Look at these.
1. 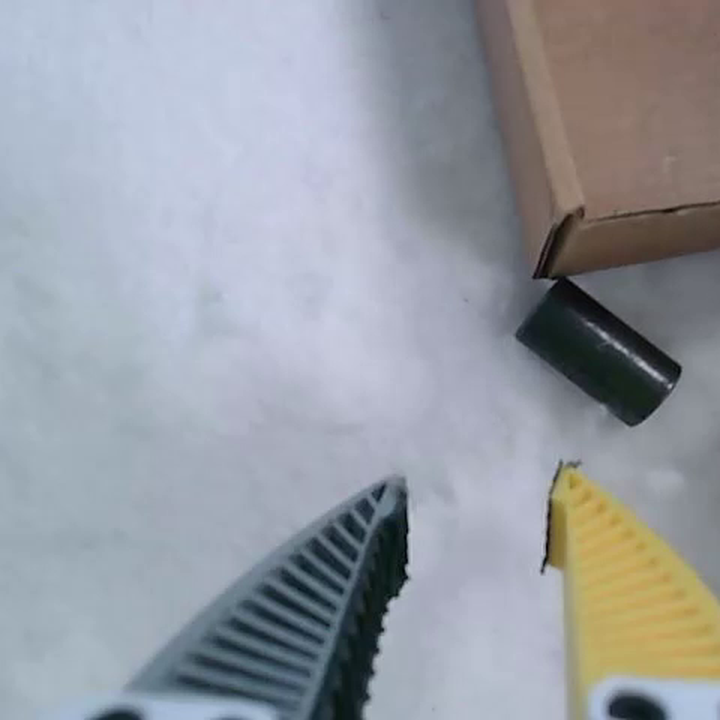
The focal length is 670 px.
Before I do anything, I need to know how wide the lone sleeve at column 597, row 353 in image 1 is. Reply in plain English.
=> For the lone sleeve at column 597, row 353 in image 1, the width is 18 mm.
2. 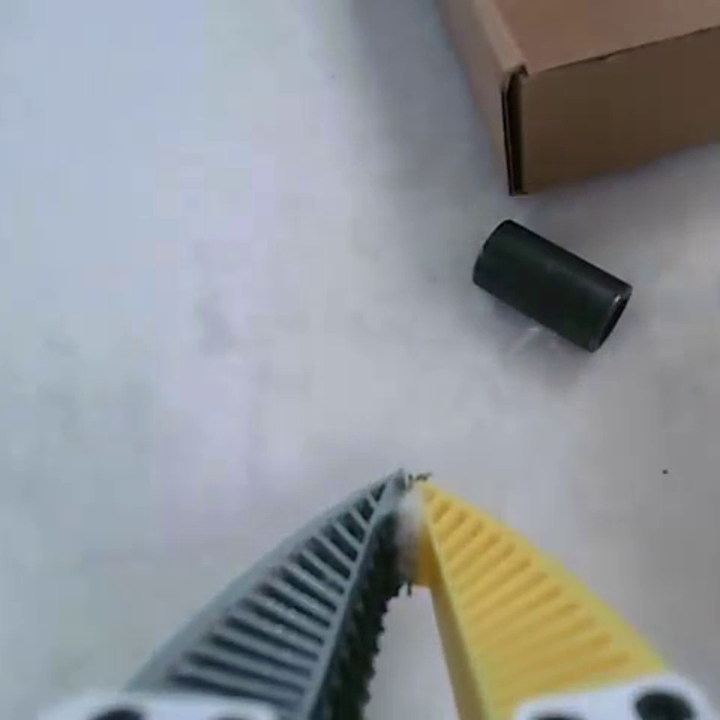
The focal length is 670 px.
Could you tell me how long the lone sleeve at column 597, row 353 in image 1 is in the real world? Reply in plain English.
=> Lengthwise, the lone sleeve at column 597, row 353 in image 1 comes in at around 36 mm.
